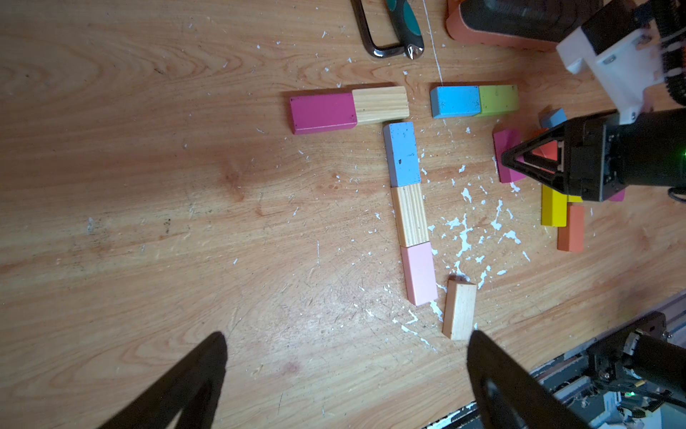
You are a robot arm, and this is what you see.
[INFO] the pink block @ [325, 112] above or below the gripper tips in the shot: above
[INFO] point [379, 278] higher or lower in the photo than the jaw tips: higher
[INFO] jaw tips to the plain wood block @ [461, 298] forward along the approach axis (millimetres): 137
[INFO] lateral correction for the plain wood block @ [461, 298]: right
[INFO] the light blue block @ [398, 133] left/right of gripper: right
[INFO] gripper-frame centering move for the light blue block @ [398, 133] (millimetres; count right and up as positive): [54, 41]
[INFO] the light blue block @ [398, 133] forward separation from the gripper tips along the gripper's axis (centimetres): 19.0
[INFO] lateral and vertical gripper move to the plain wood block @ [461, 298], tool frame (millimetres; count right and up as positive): [129, -121]
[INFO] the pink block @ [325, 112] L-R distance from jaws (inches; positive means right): -0.8
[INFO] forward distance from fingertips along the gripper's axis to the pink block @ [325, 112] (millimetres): 172
